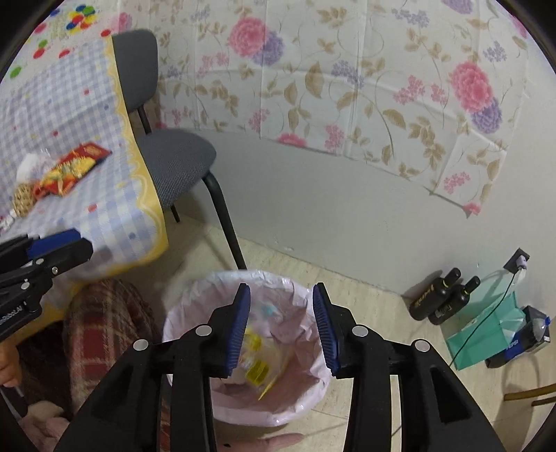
Query: Camera-wise, the spot at (323,245) or the spot at (234,389), which is closer?
Result: spot at (234,389)
Query: Need the camera-distance difference: the spot at (230,131) minus the spot at (366,78). Measure in centimetres. Just the number.
Result: 21.7
Query: When you look at this photo, can you tell me which of the two, the spot at (299,242) or the spot at (335,199), is positioned farther away from the camera that took it?
Result: spot at (299,242)
